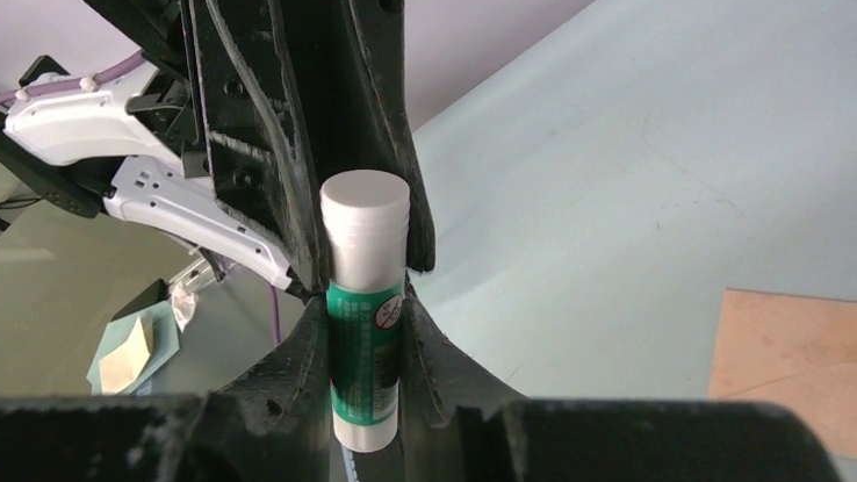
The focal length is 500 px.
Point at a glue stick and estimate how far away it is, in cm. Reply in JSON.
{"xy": [364, 194], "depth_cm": 10.7}
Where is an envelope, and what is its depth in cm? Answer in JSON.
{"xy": [784, 362], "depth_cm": 36.4}
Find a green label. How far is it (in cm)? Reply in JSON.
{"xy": [364, 315], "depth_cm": 11.5}
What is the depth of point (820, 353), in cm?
35.5
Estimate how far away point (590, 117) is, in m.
0.580
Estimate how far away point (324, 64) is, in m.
0.143
